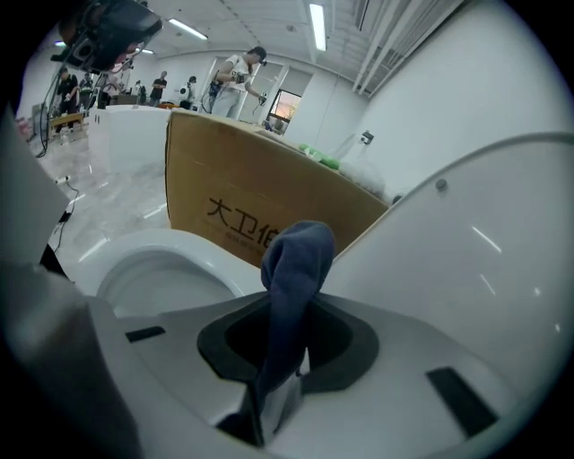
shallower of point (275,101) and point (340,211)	point (340,211)
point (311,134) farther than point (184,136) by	2.61 metres
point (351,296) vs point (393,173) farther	point (393,173)
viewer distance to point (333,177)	0.25 metres
